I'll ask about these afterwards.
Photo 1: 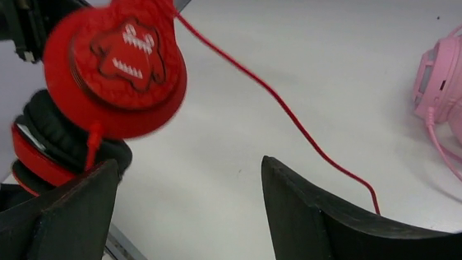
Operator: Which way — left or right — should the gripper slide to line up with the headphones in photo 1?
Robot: left
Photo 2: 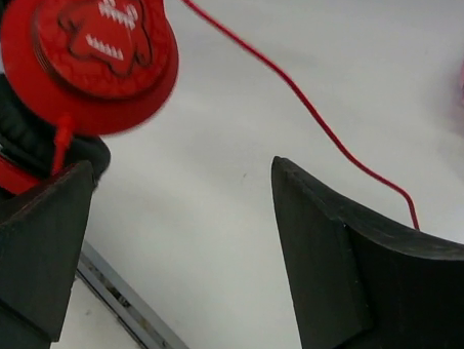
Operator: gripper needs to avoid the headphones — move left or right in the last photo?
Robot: right
